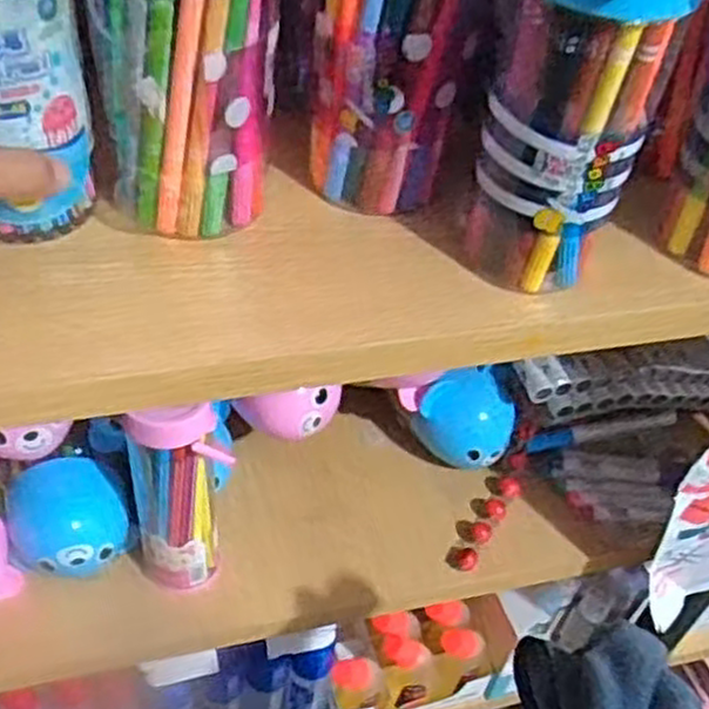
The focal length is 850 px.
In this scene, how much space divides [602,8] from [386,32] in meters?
0.114

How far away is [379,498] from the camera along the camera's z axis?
652mm

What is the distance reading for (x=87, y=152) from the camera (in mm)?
433

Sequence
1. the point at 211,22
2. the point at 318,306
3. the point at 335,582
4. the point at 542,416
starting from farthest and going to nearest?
1. the point at 542,416
2. the point at 335,582
3. the point at 318,306
4. the point at 211,22

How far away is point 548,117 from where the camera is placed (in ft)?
1.294

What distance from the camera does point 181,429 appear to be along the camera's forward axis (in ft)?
1.557

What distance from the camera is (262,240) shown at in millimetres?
465

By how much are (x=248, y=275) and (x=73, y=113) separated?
11.0 centimetres

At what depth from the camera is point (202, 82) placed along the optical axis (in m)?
0.407

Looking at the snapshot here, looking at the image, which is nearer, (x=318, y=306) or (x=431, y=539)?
(x=318, y=306)

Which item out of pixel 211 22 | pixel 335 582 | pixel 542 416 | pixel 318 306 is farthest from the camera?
pixel 542 416

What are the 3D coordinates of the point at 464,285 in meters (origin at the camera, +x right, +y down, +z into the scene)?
(0.056, -0.033, 0.452)

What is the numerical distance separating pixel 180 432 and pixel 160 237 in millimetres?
106

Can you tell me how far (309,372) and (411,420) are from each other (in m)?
0.243

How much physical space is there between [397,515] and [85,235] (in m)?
0.315

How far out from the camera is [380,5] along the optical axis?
0.425 metres

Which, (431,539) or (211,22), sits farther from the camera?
(431,539)

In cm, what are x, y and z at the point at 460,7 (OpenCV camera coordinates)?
(5.0, -16.2, 43.3)

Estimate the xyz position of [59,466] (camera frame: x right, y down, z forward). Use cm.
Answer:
(-18.6, 7.2, 52.6)

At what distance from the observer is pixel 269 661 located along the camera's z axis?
2.124 ft

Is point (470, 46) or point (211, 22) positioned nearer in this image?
point (211, 22)

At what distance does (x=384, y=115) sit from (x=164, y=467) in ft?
0.823

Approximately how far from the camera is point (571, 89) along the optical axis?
38.4 centimetres
